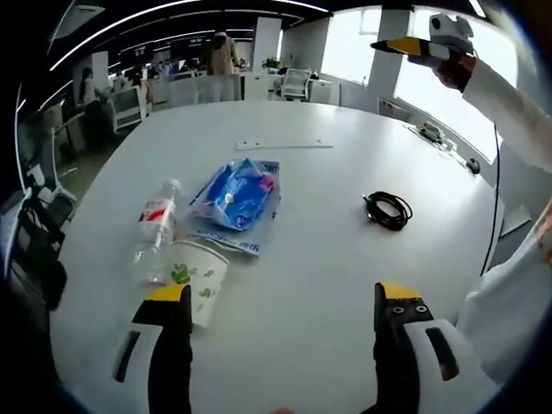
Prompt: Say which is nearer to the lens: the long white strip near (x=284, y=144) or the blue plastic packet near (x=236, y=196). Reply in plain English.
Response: The closer one is the blue plastic packet.

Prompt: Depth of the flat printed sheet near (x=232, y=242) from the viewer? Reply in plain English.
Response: It's roughly 24.6 cm from the lens.

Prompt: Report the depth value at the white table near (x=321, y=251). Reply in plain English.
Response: Close to 26.2 cm.

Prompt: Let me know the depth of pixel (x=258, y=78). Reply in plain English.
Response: Around 250.6 cm.

